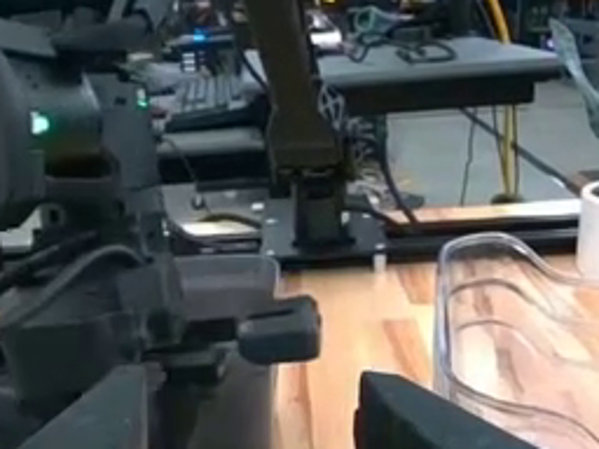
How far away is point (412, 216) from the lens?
2.835ft

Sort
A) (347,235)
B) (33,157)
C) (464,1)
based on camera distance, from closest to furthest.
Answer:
(33,157) < (347,235) < (464,1)

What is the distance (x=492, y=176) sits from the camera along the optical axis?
5.537 ft

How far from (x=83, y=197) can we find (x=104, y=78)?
0.051 meters

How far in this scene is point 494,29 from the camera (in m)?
1.449

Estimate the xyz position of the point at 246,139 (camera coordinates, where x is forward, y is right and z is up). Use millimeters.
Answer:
(1163, -84, 130)

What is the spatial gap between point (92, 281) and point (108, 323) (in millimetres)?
29

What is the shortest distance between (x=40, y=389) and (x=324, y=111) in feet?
1.575

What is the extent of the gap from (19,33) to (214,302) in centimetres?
13.7

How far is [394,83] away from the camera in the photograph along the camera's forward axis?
113.7cm

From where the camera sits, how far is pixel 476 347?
610 millimetres

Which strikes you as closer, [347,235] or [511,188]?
[347,235]

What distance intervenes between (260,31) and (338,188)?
21.1 cm

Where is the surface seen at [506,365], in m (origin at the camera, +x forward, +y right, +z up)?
(0.580, 0.150, -0.105)

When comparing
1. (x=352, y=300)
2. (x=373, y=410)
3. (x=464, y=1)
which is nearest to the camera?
(x=373, y=410)

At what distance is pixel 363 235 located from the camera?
2.641 feet

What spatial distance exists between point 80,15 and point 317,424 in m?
0.320

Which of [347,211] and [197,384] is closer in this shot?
[197,384]

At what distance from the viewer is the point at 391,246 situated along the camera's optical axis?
0.797 meters

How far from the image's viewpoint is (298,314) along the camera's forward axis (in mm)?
321

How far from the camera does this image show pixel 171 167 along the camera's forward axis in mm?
1139

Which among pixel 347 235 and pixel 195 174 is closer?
pixel 347 235

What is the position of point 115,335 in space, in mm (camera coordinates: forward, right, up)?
(270, -68, -41)
